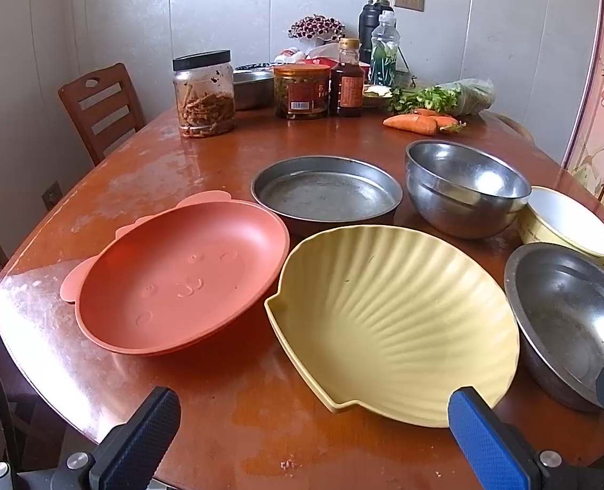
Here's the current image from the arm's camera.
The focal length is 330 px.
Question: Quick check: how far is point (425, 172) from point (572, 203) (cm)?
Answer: 20.0 cm

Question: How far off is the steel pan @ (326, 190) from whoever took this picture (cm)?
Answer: 33.1 cm

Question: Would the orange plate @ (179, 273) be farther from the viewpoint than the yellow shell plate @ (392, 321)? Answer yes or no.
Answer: yes

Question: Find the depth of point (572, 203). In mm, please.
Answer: 267 mm

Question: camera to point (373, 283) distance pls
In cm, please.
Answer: 22.0 cm

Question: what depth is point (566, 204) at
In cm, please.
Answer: 27.1 cm

